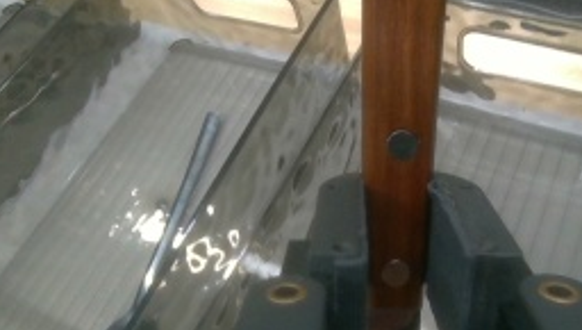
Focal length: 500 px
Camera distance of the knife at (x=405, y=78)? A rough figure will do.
8 cm

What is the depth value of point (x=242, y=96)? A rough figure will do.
34 cm

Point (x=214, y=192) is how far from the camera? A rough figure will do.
21 cm

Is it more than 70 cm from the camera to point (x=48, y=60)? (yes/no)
no

